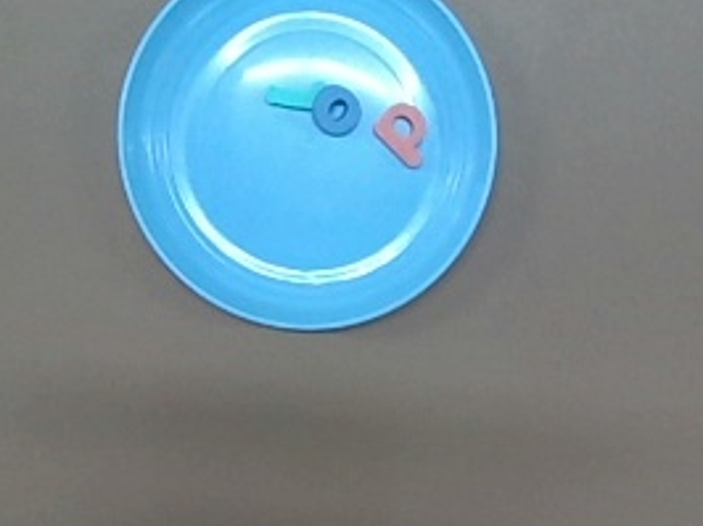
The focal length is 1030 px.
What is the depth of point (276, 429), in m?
0.589
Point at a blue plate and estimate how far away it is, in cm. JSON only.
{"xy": [297, 225], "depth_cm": 56.2}
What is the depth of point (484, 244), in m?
0.568
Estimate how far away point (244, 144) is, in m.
0.553
